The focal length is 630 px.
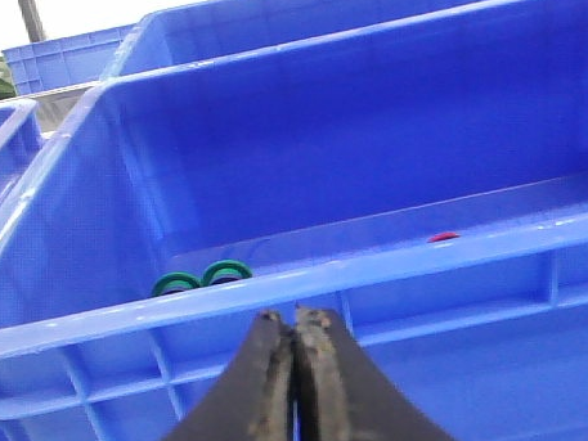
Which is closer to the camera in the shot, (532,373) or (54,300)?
(532,373)

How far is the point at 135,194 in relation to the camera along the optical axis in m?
0.49

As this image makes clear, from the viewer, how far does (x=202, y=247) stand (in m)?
0.54

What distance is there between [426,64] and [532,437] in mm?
310

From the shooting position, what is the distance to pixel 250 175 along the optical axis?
20.28 inches

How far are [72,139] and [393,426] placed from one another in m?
0.34

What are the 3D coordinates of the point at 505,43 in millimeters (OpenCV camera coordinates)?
(160, -135, 483)

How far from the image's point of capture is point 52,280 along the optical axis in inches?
11.99

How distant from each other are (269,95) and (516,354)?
12.19 inches

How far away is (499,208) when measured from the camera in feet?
1.71

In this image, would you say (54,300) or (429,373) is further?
(54,300)

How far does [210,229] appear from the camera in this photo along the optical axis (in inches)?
21.06

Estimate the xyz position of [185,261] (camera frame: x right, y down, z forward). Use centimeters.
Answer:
(-9.1, 3.4, 53.1)

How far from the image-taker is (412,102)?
498 mm

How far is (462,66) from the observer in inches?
19.24

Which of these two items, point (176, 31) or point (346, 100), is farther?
point (176, 31)

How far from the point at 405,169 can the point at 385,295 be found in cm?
33.0

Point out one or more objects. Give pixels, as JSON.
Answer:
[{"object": "blue crate", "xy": [266, 298]}]
